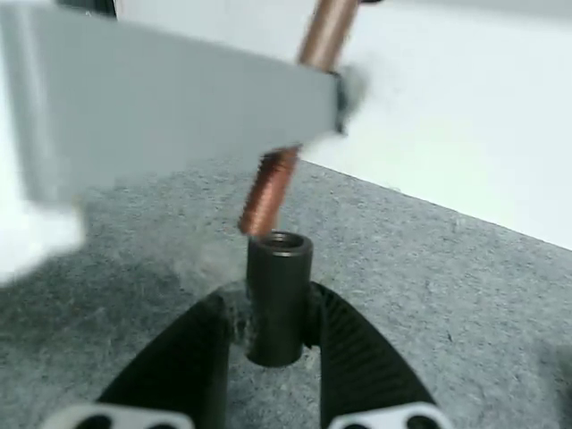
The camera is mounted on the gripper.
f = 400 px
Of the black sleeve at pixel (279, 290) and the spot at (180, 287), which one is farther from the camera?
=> spot at (180, 287)
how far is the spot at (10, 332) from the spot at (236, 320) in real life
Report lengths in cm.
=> 22.6
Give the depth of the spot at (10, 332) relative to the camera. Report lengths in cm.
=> 25.9
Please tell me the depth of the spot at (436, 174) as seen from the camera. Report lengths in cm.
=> 46.2
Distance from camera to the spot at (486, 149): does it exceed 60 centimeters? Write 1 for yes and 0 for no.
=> 0
